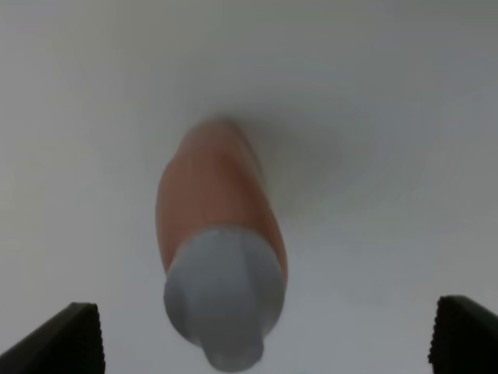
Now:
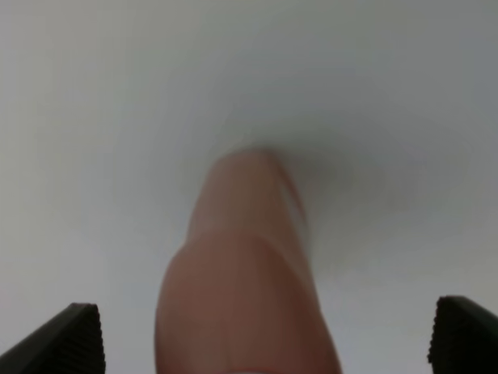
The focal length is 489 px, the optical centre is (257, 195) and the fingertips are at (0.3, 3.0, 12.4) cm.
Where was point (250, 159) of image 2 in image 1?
[214, 126]
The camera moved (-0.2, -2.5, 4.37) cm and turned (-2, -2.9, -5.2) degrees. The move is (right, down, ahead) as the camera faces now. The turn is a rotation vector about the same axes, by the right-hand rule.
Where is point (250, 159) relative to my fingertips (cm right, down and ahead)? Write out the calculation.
Same point in image 1: (214, 126)
Lens distortion: small
Without the rotation = (214, 126) rotated by (2, 2.9, 5.2) degrees = (246, 106)
Disparity in y = 106 - 159 = -53 px
Pixels from centre = 106 - 195 = -89 px
Depth = (focal length · move down - pixels from centre · move ahead) / disparity = (489 · (-2.5) - (-89) · 4.37) / (-53) = (-1222.5 - (-388.93)) / (-53) = -833.57 / (-53) = 15.7 cm
Right of the camera = (x - centre x) · depth / focal length = (250 - 257) · 15.7 / 489 = -0.2 cm
Down from the camera = (y - centre y) · depth / focal length = (159 - 195) · 15.7 / 489 = -1.2 cm
From the fingertips = (right, down, depth) - fingertips = (-0.2, -1.2, 15.7) - (0.3, 3.0, 12.4) = (-0.5, -4.2, 3.3) cm
Between the fingers? no
